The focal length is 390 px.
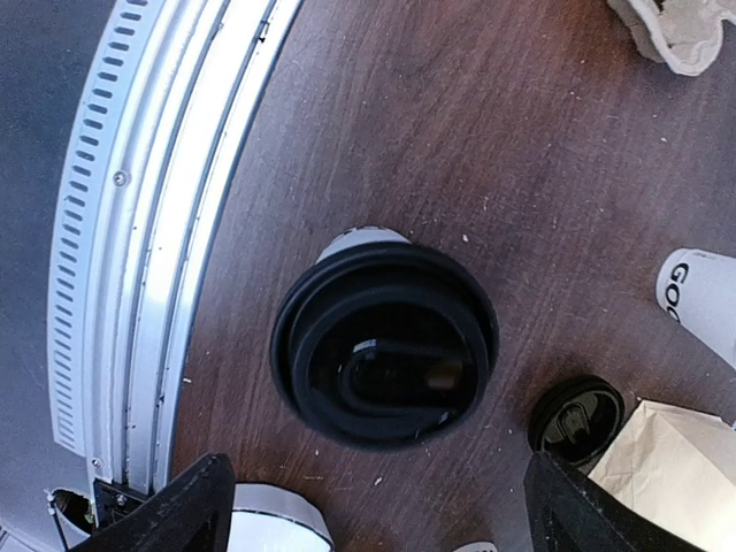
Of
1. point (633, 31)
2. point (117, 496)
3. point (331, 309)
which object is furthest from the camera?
point (117, 496)

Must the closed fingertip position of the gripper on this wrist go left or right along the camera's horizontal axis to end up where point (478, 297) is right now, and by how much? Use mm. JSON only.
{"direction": "right", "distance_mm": 37}

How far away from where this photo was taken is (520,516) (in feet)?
1.165

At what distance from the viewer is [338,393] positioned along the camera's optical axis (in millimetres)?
133

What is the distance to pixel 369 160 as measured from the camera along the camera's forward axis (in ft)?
0.769

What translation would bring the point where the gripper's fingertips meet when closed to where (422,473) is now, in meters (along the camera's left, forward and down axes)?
(-0.042, 0.223, 0.124)

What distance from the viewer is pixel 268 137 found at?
0.736 feet

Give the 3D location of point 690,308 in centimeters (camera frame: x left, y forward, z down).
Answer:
(-25.0, 23.7, 2.8)

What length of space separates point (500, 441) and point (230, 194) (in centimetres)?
29.5

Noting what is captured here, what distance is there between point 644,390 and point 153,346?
44.9cm

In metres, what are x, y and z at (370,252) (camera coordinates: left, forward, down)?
(0.001, 0.131, -0.007)

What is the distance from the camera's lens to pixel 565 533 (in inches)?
2.86

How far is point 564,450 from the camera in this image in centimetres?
29.6

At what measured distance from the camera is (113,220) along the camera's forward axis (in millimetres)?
226

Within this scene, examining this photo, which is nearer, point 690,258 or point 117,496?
point 690,258

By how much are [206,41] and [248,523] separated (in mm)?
357

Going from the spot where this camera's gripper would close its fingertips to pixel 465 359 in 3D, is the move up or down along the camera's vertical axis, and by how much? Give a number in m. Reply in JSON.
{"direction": "up", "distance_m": 0.024}

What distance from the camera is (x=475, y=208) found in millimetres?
250

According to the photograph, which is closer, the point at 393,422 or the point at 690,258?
the point at 393,422

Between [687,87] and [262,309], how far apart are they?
0.390 m

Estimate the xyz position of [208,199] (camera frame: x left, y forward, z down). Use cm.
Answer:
(10.5, 23.2, -4.7)

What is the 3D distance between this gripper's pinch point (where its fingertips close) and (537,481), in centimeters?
4.3

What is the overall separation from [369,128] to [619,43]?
0.208 meters

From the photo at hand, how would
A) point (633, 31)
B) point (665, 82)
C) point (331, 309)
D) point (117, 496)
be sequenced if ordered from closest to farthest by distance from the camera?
1. point (331, 309)
2. point (633, 31)
3. point (665, 82)
4. point (117, 496)

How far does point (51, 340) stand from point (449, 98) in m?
0.358

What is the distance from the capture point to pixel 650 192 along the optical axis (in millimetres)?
257
